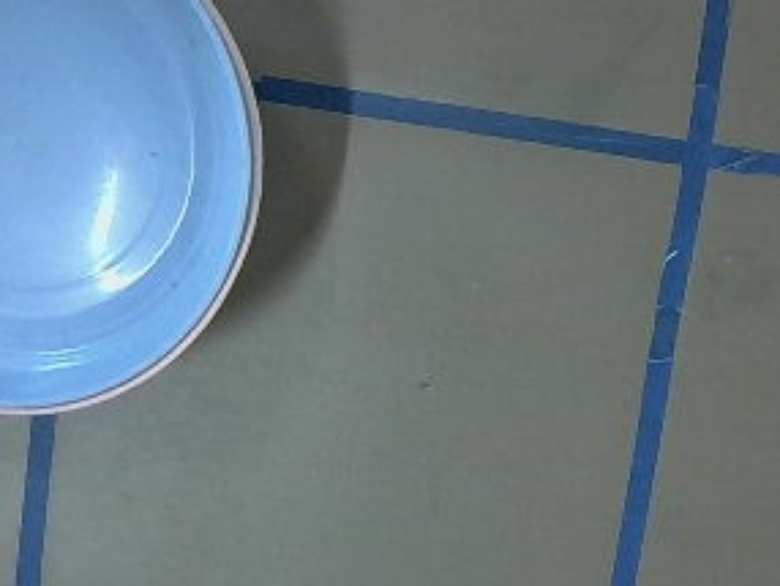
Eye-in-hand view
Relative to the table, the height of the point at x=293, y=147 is 0.0 cm.
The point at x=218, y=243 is 3.1 cm above the table.
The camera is 50.7 cm above the table.
